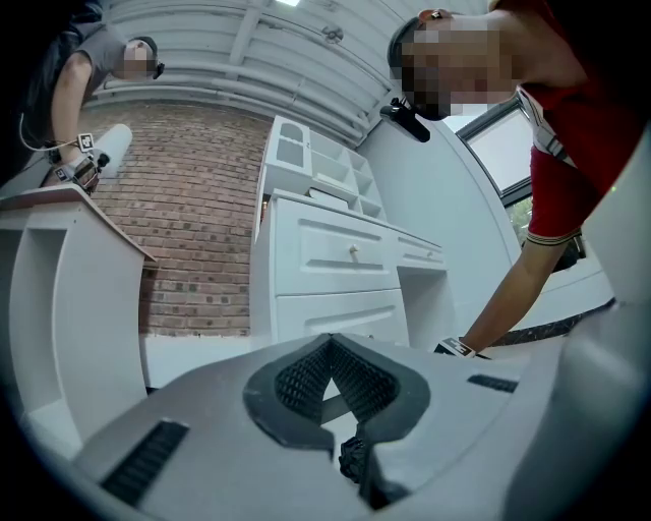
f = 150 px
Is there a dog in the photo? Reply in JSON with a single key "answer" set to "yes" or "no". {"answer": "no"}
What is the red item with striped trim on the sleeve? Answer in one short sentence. It is a short-sleeved shirt worn by a person.
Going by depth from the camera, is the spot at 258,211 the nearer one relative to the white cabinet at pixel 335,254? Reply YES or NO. NO.
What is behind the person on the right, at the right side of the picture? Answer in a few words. A window
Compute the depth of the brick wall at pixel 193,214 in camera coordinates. Roughly 752 mm.
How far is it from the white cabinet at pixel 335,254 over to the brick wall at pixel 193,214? Roughly 967 mm.
